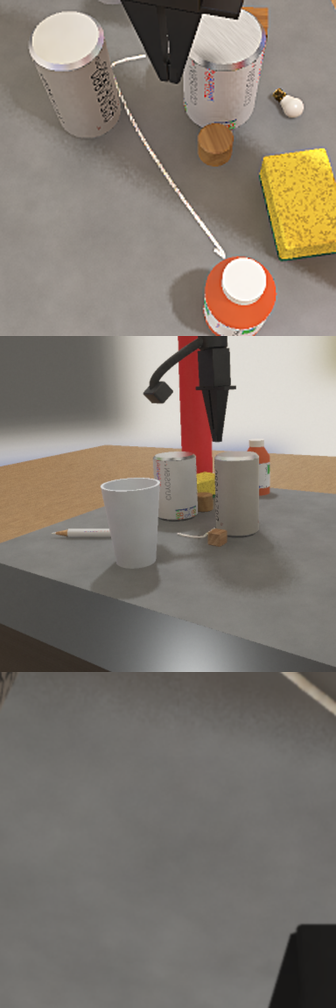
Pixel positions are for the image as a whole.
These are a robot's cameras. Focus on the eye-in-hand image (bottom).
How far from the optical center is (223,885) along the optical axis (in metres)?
0.30

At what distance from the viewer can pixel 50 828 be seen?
0.946 ft

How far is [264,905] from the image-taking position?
1.006 ft

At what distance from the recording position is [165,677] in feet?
0.78

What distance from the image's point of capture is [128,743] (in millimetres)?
256

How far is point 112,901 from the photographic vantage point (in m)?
0.31

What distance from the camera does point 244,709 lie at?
241mm
